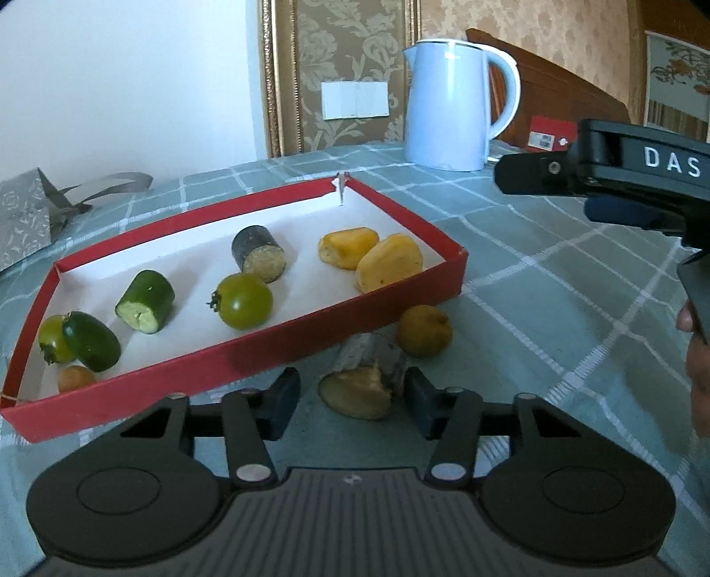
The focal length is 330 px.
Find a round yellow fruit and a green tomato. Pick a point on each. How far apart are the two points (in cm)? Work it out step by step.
Round yellow fruit: pixel (423, 331), depth ≈ 17.1 cm
Green tomato: pixel (243, 301), depth ≈ 18.5 cm
Difference across the image ≈ 10.1 cm
Depth difference = 18.5 - 17.1 = 1.4 cm
Straight-line distance = sqrt(difference across the image^2 + depth difference^2) = sqrt(10.1^2 + 1.4^2) = 10.2 cm
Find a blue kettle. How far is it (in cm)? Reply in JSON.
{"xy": [452, 102], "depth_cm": 45.9}
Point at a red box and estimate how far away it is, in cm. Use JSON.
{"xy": [249, 355], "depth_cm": 16.0}
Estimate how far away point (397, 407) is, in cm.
15.7
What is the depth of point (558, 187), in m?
0.109
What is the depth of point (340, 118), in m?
0.679
